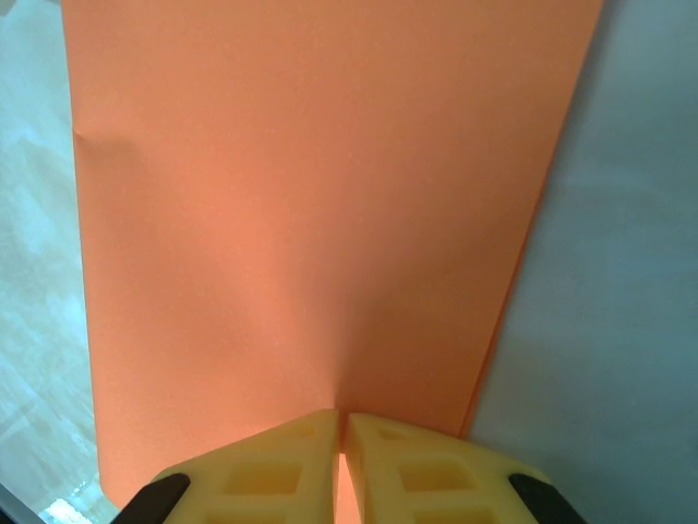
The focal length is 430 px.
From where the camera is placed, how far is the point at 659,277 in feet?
0.18

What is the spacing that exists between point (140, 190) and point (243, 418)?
0.06m

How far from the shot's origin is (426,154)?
6.1 centimetres

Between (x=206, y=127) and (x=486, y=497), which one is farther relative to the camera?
(x=206, y=127)

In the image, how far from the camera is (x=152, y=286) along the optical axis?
4.21 inches

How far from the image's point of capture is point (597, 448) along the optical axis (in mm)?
66

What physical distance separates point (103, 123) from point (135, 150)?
0.44 inches

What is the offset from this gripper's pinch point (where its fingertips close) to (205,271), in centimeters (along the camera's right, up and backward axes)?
(-3.2, 3.4, -0.1)

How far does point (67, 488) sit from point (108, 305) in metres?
0.15

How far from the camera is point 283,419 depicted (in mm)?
99

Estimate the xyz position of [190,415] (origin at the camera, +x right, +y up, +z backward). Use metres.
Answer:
(-0.045, -0.042, -0.119)

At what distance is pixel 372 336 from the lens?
0.254ft

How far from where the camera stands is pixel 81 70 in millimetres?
93

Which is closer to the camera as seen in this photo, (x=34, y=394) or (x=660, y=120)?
(x=660, y=120)

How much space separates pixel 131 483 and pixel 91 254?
96mm

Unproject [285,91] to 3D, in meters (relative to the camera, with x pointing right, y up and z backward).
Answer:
(-0.010, 0.029, -0.070)

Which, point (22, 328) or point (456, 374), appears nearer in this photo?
point (456, 374)

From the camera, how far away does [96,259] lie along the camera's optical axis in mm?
116

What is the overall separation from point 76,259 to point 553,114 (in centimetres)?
12.7

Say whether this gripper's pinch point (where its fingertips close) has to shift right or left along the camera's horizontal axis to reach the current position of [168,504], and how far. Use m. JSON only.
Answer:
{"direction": "left", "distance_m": 0.025}

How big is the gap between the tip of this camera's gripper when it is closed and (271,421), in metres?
0.02

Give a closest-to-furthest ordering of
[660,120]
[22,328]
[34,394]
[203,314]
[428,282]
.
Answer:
[660,120] → [428,282] → [203,314] → [22,328] → [34,394]

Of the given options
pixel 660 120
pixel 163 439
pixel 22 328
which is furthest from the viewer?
pixel 22 328

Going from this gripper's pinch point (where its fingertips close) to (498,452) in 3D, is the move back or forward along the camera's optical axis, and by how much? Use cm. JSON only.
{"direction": "back", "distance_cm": 1.8}

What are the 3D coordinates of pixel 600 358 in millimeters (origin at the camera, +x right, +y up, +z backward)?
(36, -13, -61)

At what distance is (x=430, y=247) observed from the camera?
0.216ft
